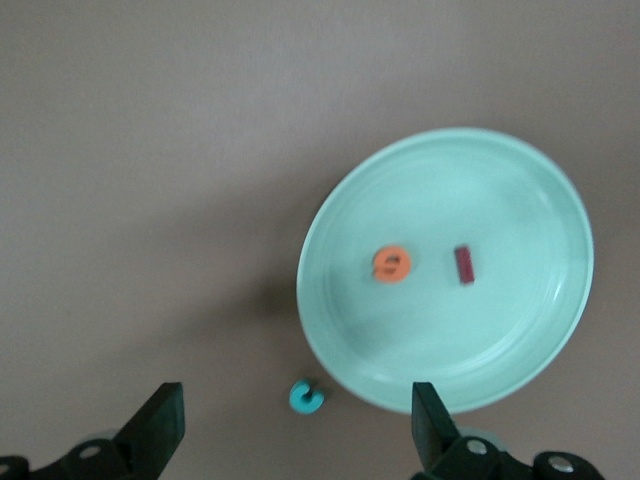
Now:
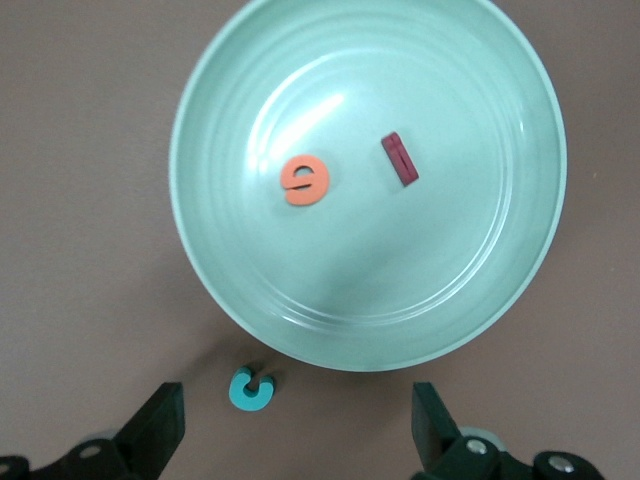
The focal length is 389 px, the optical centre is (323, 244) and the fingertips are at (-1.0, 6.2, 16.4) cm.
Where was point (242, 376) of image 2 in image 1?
[303, 387]
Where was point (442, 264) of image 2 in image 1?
[470, 344]
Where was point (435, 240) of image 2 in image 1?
[471, 326]
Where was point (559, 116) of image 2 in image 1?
[590, 278]
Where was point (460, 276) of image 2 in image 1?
[481, 356]
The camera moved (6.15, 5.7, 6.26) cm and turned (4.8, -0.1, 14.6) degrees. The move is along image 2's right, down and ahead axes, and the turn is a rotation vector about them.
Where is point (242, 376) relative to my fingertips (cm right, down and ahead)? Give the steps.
In image 1: (303, 387)
Lens distortion: small
With the camera's turn undone = (303, 387) rotated by (-4.8, 0.1, -14.6) degrees = (345, 425)
Shift in x = 345 - 242 = 103 px
Pixels from centre = 345 - 323 = 22 px
Depth = (focal length * move right - pixels from centre * move ahead) / shift = (389 * 6.15 - 22 * 6.26) / 103 = (2392.35 - 137.72) / 103 = 2254.63 / 103 = 21.9 cm
Right of the camera = (x - centre x) * depth / focal length = (242 - 323) * 21.9 / 389 = -4.6 cm
Down from the camera = (y - centre y) * depth / focal length = (376 - 244) * 21.9 / 389 = 7.4 cm
Offset = (right, down, depth) - fingertips = (-4.6, 7.4, 21.9) - (-1.0, 6.2, 16.4) = (-3.6, 1.2, 5.5) cm
Between the fingers? no
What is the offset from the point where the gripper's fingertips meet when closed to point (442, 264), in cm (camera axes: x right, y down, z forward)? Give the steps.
In image 1: (470, 344)
Lens distortion: small
With the camera's turn undone = (470, 344) rotated by (-4.8, 0.1, -14.6) degrees = (499, 338)
Shift in y = 338 - 264 = 74 px
Pixels from centre = 338 - 244 = 94 px
Depth = (focal length * move down - pixels from centre * move ahead) / shift = (389 * 5.7 - 94 * 6.26) / 74 = (2217.3 - 588.44) / 74 = 1628.86 / 74 = 22.0 cm
Right of the camera = (x - centre x) * depth / focal length = (442 - 323) * 22.0 / 389 = 6.7 cm
Down from the camera = (y - centre y) * depth / focal length = (264 - 244) * 22.0 / 389 = 1.1 cm
Offset = (right, down, depth) - fingertips = (6.7, 1.1, 22.0) - (-1.0, 6.2, 16.4) = (7.7, -5.1, 5.6) cm
Between the fingers? no
